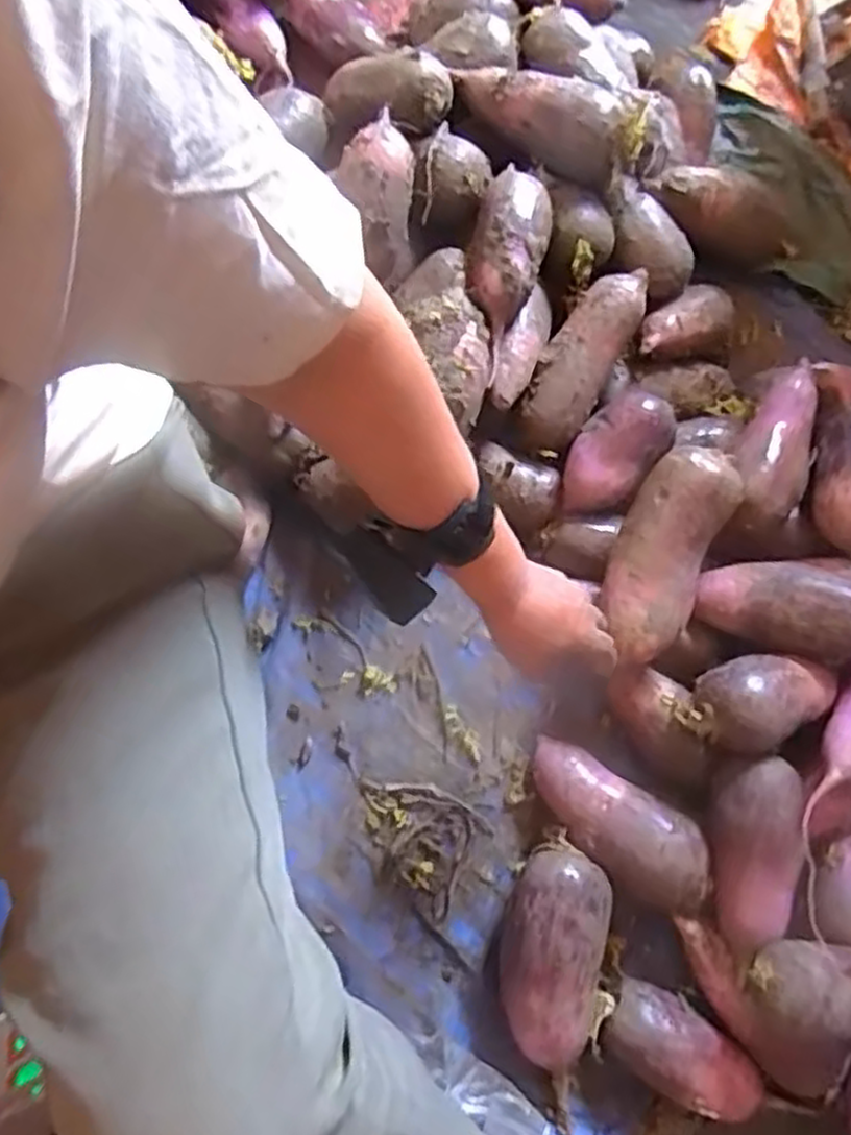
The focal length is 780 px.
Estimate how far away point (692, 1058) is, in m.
0.593
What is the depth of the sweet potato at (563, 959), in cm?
63.4
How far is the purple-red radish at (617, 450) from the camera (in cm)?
71.2
